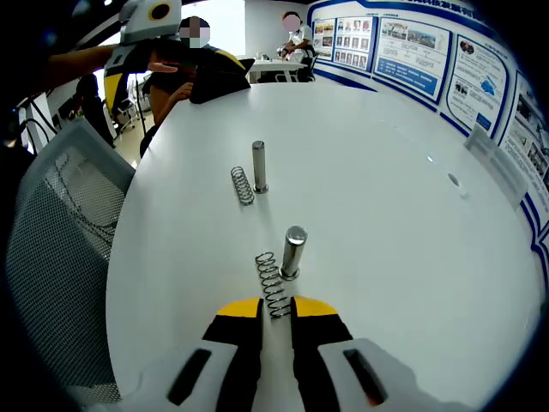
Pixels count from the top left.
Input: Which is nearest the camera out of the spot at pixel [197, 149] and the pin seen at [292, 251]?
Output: pin seen at [292, 251]
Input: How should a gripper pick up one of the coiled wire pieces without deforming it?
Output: Grip it gently, without squeezing hard
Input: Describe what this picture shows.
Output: A gripper with yellow-tipped fingers reaches over a white table holding metal pins and coil springs, with people and wall posters in the background.
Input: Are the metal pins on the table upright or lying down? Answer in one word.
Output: Upright
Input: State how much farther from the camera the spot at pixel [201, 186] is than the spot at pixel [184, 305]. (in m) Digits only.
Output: 0.085
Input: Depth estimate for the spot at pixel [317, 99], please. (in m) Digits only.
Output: 0.455
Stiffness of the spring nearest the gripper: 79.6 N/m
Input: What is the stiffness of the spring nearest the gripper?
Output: The spring nearest the gripper has a stiffness of 79.6 N/m.
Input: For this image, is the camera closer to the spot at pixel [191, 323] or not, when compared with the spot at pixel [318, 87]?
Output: Yes
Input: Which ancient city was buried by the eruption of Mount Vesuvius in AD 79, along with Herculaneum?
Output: Pompeii
